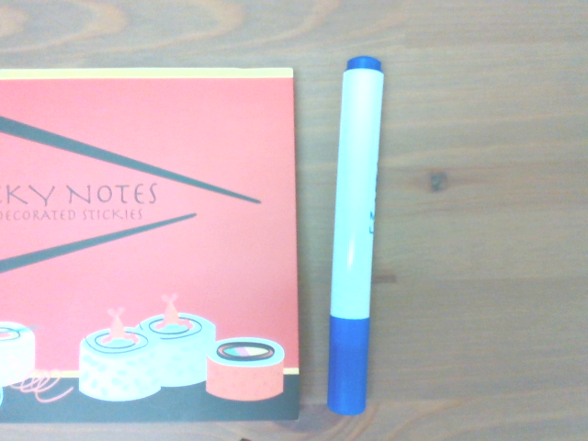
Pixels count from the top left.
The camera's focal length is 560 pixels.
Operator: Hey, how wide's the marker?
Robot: 1.5 centimeters.
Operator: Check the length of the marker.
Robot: 13.0 centimeters.
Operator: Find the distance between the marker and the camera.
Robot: 20.2 centimeters.
